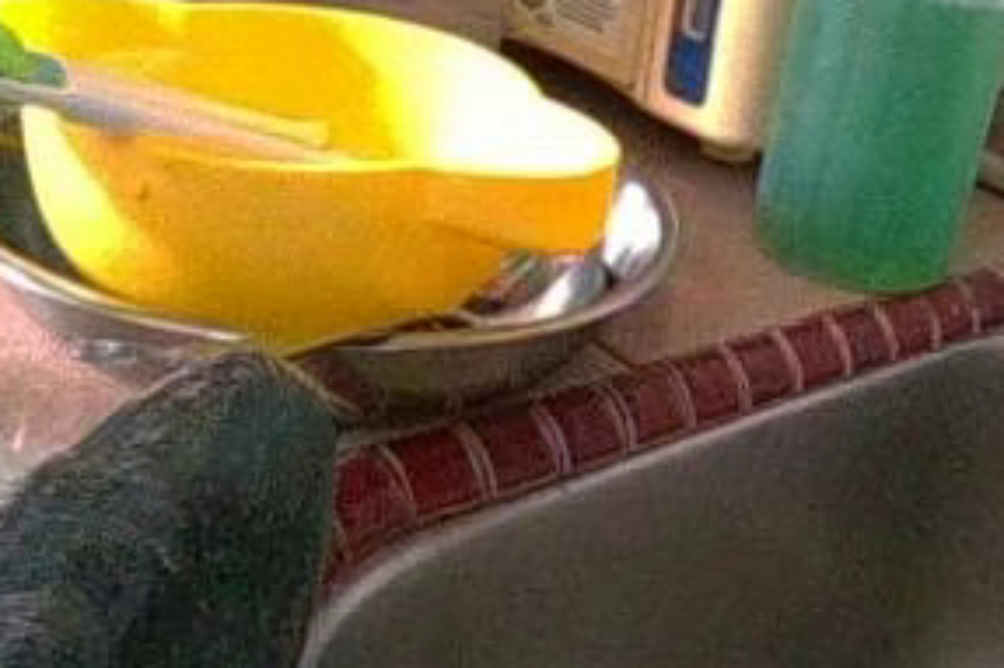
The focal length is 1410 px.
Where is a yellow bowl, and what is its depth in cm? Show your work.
Location: (467, 169)
Endpoints: (26, 157), (605, 199)
Apparent size = sqrt((605 - 26)^2 + (199 - 157)^2) = 581 px
Physical size: about 11.0 cm
Distance from the camera = focal length * physical size / apparent size = 1410 * 11.0 / 581 = 26.7 cm
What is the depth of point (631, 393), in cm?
32.5
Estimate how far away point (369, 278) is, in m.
0.276
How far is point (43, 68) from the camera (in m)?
0.249
